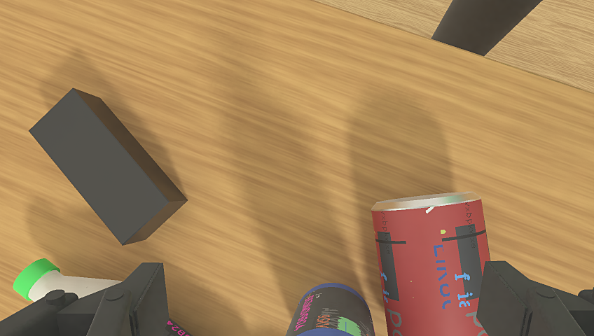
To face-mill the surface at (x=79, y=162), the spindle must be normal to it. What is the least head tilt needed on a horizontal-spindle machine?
90 degrees

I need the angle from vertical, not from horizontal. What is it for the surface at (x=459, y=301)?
80 degrees

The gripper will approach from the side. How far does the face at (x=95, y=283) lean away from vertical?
10 degrees

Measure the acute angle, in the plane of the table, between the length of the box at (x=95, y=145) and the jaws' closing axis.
48 degrees

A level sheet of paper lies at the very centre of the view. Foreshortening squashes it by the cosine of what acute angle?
7 degrees

